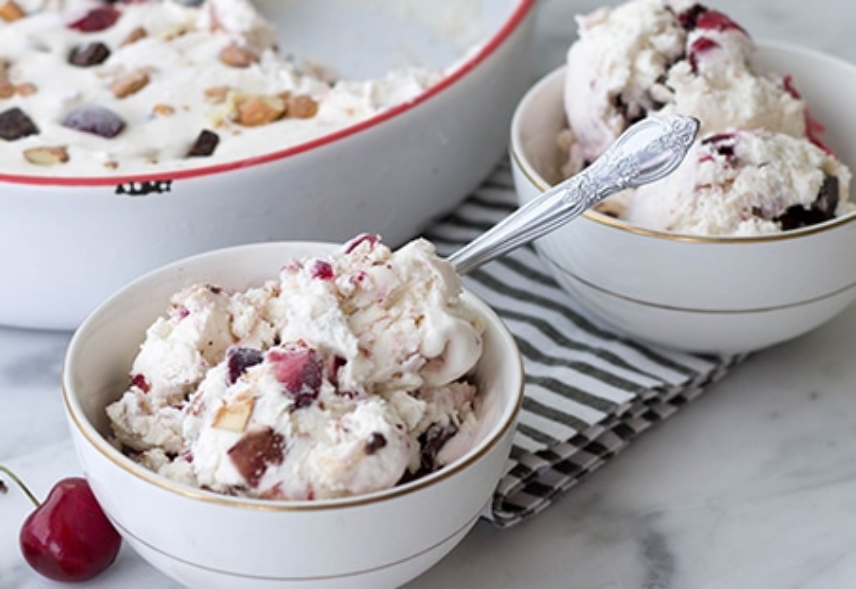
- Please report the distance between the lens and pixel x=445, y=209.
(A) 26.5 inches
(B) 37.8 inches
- A
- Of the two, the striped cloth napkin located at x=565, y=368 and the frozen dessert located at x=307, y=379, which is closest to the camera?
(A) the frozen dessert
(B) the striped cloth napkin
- A
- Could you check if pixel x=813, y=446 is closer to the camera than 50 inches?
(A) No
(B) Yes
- B
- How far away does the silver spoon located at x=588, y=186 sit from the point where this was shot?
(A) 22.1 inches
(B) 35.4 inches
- A
